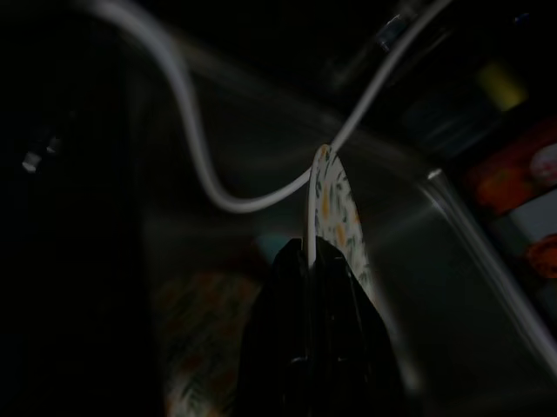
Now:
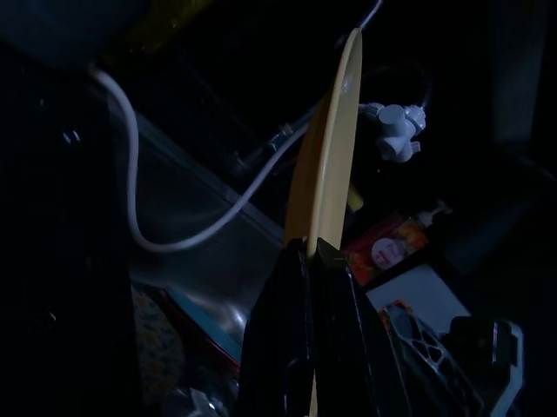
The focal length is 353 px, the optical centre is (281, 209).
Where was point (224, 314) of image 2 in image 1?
hidden
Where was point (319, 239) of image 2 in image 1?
on the gripper
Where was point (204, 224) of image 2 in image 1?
[300, 168]
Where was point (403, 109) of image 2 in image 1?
out of view
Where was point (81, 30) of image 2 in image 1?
out of view
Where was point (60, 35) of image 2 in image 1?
out of view
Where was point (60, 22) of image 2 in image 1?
out of view
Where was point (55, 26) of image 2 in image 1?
out of view
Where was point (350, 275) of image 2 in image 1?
on the gripper
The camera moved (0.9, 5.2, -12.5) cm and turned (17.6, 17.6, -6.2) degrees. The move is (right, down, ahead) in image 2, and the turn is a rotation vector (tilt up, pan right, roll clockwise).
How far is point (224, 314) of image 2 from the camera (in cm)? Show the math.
Same point in image 1: hidden, so can't triangulate
Estimated depth ≈ 63.9 cm
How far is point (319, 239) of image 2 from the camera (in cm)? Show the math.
Same point in image 1: it moves with the camera, so can't triangulate
Estimated depth ≈ 10.1 cm
